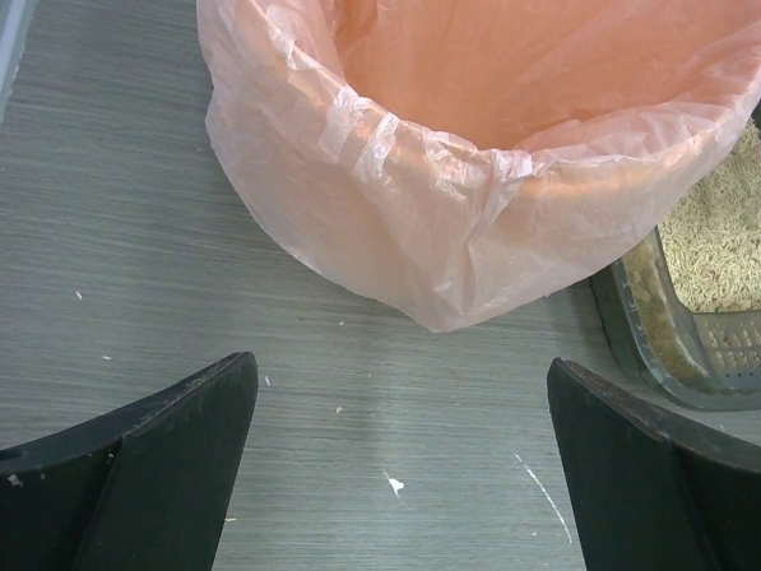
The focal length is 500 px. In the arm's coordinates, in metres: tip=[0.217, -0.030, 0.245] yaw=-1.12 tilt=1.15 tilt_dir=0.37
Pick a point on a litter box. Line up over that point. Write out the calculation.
Litter box: pixel (718, 362)
Going straight down, the gripper lands at: (343, 409)
Offset right in the picture ≈ 0.257 m
Offset up in the picture ≈ 0.032 m
Picture right, in the arm's axes = (cos(yaw), sin(yaw)) = (cos(-1.12), sin(-1.12)) = (0.436, -0.900)
Picture up, in the arm's axes = (-sin(yaw), cos(yaw)) = (0.900, 0.436)
Move = offset right · picture right + offset up · picture up = 0.257 · (0.436, -0.900) + 0.032 · (0.900, 0.436) = (0.141, -0.217) m
Goal = tip + move = (0.217, -0.030) + (0.141, -0.217) = (0.358, -0.247) m
Distance to move = √(0.141² + (-0.217)²) = 0.259 m
Lined up before the move (within 0.02 m)? 0.259 ≥ 0.02, so no
